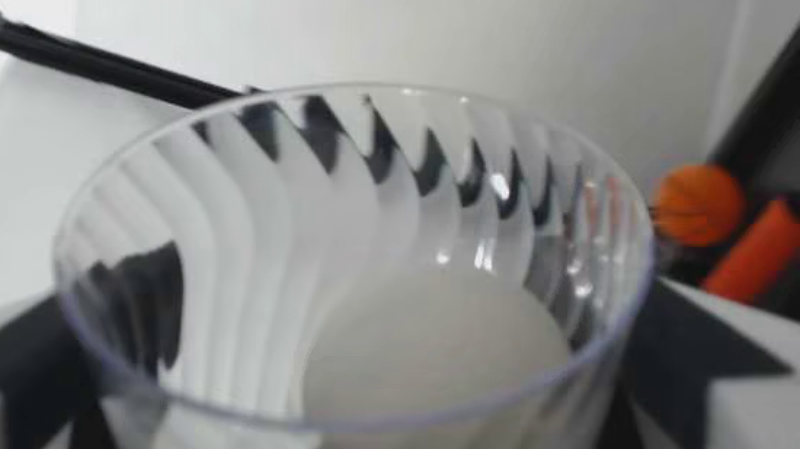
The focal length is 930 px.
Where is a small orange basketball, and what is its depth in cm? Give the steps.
Position in the image: (698, 201)
Endpoints: (655, 205), (744, 205)
Span in the image = 744 − 655 = 89 px
Actual span ≈ 6.7 cm
Depth = focal length × actual span ÷ span in the image = 930 × 6.7 ÷ 89 = 70.0 cm
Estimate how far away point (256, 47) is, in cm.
75.4
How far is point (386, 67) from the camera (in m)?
0.775
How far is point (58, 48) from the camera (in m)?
0.712
